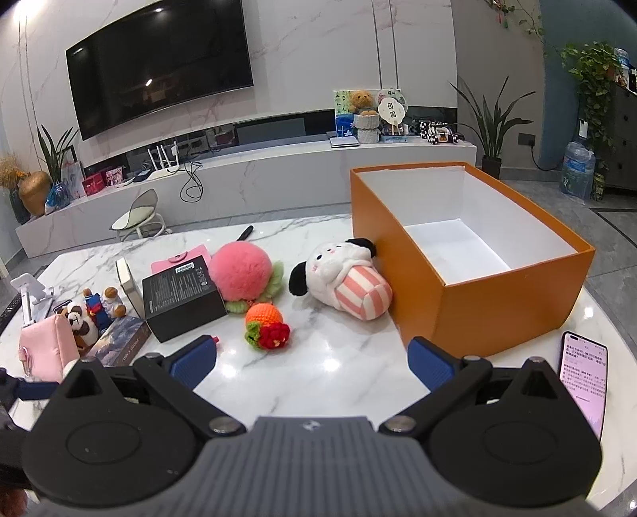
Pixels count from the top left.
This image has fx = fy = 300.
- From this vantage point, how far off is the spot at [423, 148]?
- Roughly 1.39 metres from the viewpoint.
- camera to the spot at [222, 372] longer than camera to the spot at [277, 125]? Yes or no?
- No.
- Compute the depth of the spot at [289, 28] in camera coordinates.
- I'd say 1.22 metres.
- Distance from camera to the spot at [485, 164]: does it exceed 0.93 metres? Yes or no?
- Yes.
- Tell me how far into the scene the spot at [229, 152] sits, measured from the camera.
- Its depth is about 1.62 metres.
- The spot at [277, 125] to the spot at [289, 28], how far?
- Just about 0.59 metres.
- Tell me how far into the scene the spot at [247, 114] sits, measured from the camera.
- I'd estimate 1.51 metres.
